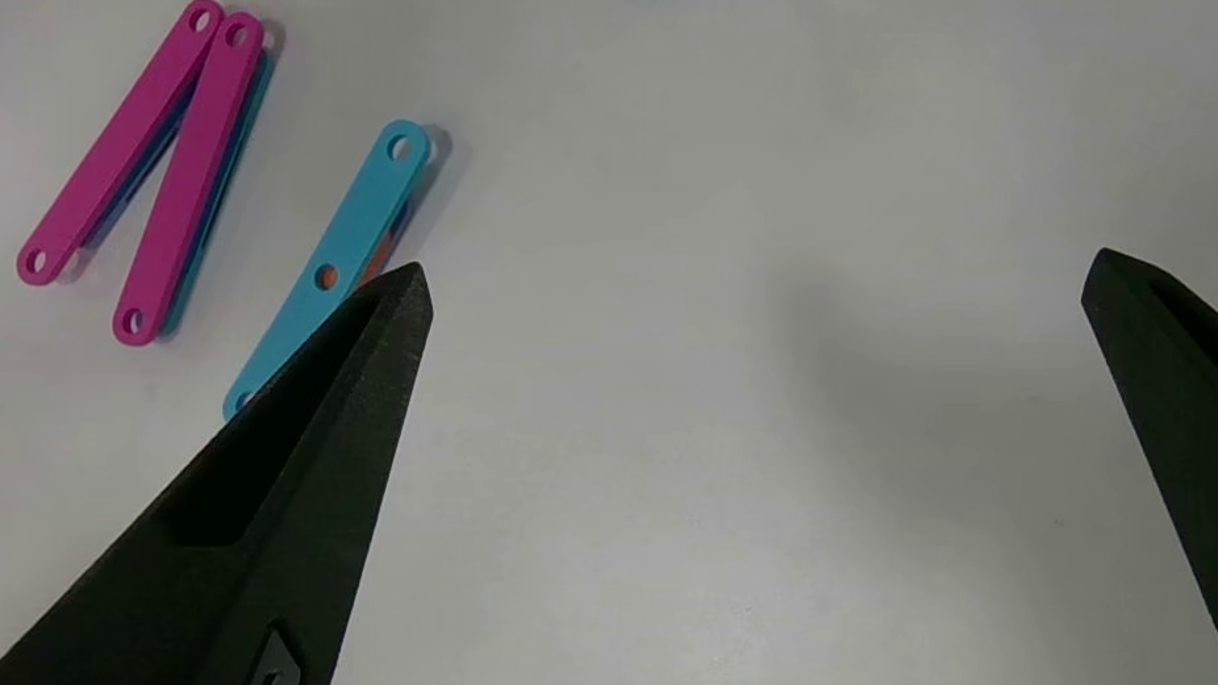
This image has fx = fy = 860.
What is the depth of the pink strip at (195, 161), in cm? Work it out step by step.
Actual span ≈ 12.8 cm
Edges: (131, 344), (248, 14)
Apparent span = √((248 − 131)² + (344 − 14)²) = 350 px
Depth = focal length × actual span ÷ apparent span = 860 × 12.8 ÷ 350 = 31.5 cm
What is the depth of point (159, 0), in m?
0.347
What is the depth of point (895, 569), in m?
0.231
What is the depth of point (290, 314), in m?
0.288
